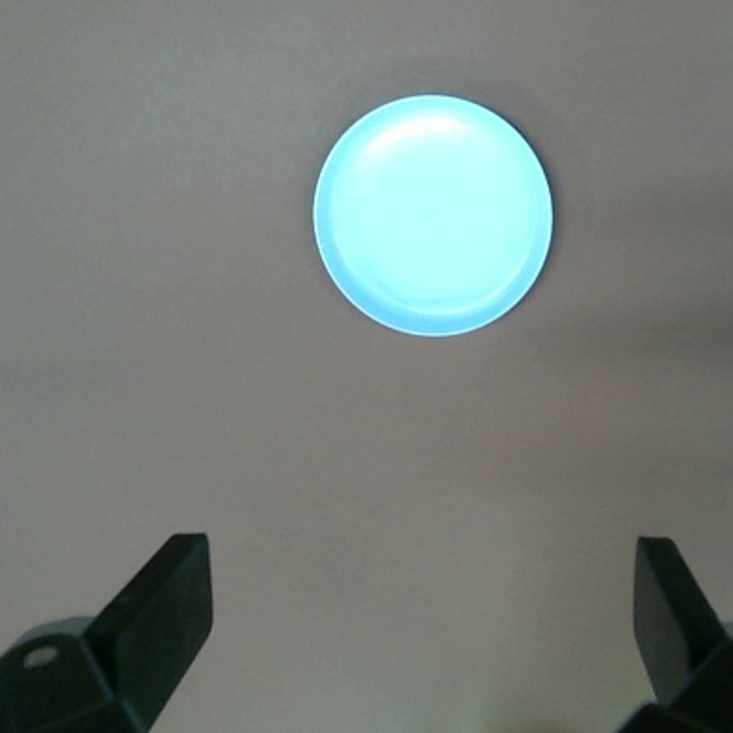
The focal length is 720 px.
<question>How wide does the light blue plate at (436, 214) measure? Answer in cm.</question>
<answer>18.7 centimeters</answer>
